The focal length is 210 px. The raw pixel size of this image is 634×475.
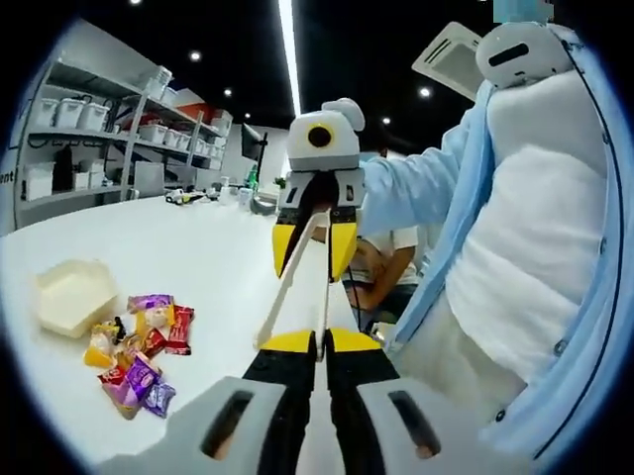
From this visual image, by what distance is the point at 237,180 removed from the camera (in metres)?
4.55

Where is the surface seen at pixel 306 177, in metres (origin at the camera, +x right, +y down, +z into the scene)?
(-0.015, -0.064, 0.220)

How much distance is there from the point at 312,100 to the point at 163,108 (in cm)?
301.3

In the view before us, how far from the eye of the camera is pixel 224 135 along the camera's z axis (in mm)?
3967

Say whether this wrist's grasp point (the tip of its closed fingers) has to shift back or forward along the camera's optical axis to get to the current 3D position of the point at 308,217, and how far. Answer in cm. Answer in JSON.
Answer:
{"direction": "forward", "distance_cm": 8.2}

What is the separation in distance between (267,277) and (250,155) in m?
1.99

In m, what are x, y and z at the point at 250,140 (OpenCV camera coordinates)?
(-0.765, -1.050, 2.013)

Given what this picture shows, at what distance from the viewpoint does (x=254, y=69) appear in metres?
2.75

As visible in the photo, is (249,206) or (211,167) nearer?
(249,206)

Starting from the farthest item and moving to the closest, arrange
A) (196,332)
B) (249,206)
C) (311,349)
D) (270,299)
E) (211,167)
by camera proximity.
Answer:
(211,167)
(249,206)
(270,299)
(196,332)
(311,349)

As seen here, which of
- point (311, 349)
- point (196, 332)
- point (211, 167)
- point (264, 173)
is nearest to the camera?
point (311, 349)

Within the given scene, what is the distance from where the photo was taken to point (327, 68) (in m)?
2.50

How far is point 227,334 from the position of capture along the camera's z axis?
26.1 cm

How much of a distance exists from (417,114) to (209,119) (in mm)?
4442

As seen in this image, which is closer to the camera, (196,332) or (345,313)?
(196,332)

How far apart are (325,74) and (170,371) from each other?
12.465 ft

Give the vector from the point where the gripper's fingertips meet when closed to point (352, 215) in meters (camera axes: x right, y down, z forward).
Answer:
(0.029, -0.069, 0.053)

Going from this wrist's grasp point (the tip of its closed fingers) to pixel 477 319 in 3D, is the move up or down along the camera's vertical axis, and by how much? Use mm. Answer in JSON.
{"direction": "down", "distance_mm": 29}

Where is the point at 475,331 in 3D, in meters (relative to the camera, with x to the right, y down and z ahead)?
(0.149, 0.090, 0.146)

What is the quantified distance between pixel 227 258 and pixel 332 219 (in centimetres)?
43.4

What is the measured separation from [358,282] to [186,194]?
1.17 m

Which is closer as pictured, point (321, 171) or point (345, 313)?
point (321, 171)

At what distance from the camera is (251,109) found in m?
4.67

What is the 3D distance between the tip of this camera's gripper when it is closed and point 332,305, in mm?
315

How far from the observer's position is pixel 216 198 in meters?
1.45

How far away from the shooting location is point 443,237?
0.854ft

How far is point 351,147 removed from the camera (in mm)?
202
